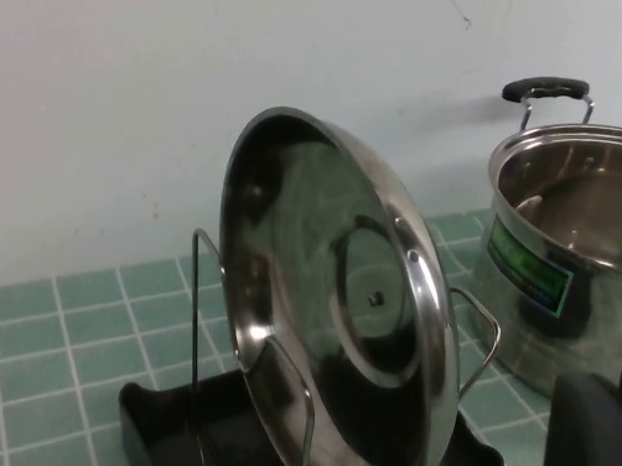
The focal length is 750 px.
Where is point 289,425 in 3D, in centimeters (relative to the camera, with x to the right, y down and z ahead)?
(-1.4, 12.5, 48.5)

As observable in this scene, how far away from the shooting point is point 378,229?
40.4cm

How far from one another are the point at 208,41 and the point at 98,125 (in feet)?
0.344

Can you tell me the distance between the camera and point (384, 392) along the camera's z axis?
426 mm

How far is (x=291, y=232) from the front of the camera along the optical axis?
1.528 ft

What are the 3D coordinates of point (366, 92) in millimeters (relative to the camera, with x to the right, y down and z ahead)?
(47, -121, 641)

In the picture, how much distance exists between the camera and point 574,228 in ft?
2.186

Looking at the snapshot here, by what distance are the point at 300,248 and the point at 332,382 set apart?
8.6cm

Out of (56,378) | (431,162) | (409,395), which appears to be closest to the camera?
(409,395)

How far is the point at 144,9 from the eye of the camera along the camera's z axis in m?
0.530

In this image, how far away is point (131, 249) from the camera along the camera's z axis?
65.1 centimetres

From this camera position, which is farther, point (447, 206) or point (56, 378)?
point (447, 206)

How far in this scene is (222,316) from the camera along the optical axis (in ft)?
2.037

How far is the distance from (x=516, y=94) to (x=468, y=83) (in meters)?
0.047

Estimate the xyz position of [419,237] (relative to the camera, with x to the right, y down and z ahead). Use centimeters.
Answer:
(4.9, 0.2, 33.8)

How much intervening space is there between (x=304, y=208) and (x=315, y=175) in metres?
0.033

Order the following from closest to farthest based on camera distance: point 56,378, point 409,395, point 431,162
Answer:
point 409,395, point 56,378, point 431,162

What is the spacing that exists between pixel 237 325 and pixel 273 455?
0.298ft

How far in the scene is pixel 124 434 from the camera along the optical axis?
1.601 feet

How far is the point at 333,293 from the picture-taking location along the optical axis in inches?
18.08

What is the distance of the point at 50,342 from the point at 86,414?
8.1 cm

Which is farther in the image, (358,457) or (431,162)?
(431,162)

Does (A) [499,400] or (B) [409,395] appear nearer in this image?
(B) [409,395]
